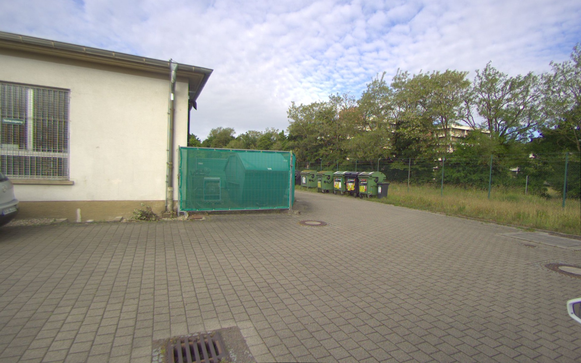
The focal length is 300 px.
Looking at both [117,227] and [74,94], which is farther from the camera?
[74,94]

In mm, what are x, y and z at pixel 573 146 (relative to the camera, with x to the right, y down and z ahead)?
(21321, -2728, 22598)

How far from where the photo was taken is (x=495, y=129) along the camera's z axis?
30.4 m

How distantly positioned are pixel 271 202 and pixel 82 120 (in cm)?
555

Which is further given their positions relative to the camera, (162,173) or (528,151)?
(528,151)

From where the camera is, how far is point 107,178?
26.1ft

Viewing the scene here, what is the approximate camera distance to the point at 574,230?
25.2 feet

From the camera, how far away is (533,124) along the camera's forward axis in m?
25.1

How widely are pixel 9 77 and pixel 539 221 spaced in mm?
14328

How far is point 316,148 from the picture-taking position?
2219 inches

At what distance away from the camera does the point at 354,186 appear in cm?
1701

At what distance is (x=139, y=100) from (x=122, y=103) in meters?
0.42

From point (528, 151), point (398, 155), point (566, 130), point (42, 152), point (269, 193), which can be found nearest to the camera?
point (42, 152)

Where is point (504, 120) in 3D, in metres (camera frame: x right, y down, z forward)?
(19.22, -5.54, 27.04)

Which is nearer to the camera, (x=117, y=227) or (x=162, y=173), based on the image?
(x=117, y=227)

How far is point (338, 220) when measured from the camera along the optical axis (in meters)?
8.62

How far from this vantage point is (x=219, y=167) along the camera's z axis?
8.93 m

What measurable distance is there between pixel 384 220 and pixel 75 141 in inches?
337

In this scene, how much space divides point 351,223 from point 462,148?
27.3m

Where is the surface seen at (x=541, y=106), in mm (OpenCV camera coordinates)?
(19090, -5728, 22892)

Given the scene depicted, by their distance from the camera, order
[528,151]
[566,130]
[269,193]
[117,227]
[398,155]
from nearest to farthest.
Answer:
1. [117,227]
2. [269,193]
3. [566,130]
4. [528,151]
5. [398,155]

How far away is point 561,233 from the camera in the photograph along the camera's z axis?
7.72 m

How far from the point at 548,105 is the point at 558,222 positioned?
60.5 ft
